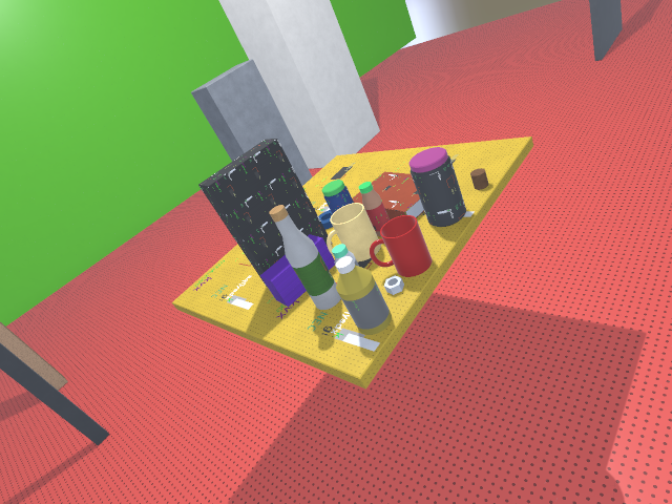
| the box seen at (255,196) range from camera (cm) | 91.8 |
| the box seen at (255,196) distance from the bottle seen at (374,207) (cm) | 26.3 |
| direct distance the mug seen at (353,231)–the point at (372,317) (cm) | 23.8 |
| measured depth of the mug seen at (353,231) (cm) | 91.1 |
| the bottle seen at (374,207) z-depth (cm) | 95.7 |
| 3D dist the point at (238,258) to the point at (602,270) (cm) | 118.9 |
| depth to the point at (138,492) (cm) | 150.1 |
